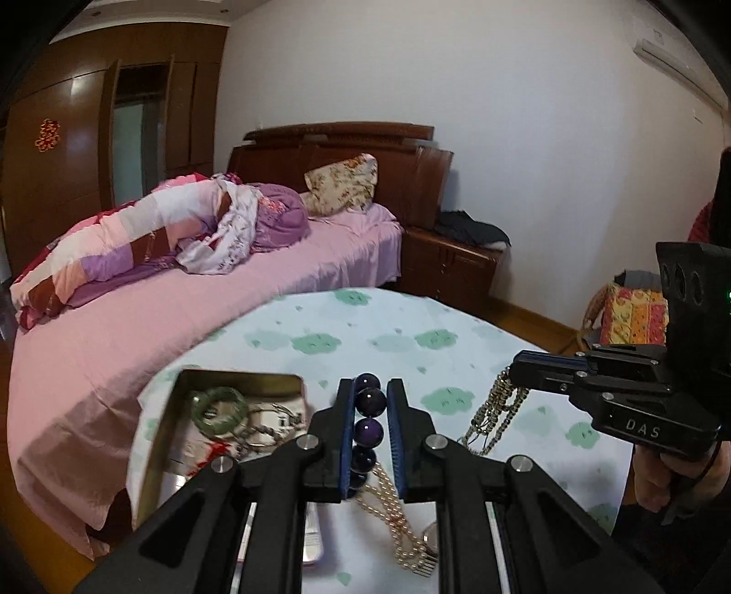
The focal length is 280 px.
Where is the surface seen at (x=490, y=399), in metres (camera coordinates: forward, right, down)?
(0.180, 0.087, 0.060)

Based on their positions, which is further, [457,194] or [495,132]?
[457,194]

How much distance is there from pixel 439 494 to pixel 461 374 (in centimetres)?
32.0

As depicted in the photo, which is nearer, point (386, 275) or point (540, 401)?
point (540, 401)

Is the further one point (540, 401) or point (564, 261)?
point (564, 261)

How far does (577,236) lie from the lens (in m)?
1.237

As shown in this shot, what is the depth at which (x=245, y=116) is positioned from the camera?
81.88 inches

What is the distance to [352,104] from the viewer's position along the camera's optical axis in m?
1.568

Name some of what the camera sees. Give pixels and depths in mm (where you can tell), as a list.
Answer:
- tin box (159, 441): 184 mm
- dark purple bead bracelet (368, 427)
- pearl necklace (398, 526)
- green bangle (219, 407)
- wooden nightstand (452, 270): 1367 mm

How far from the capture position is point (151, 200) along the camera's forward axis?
720mm

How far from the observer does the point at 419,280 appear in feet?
4.884

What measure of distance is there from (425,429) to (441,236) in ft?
4.750

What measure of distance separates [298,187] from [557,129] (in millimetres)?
1712

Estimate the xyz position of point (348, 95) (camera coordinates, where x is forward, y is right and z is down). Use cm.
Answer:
(154.8, -14.1, -156.7)

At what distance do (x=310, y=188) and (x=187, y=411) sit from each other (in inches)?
64.10

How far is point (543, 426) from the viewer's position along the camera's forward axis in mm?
282

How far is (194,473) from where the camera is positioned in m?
0.195

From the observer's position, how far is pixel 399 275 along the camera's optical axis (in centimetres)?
152.3
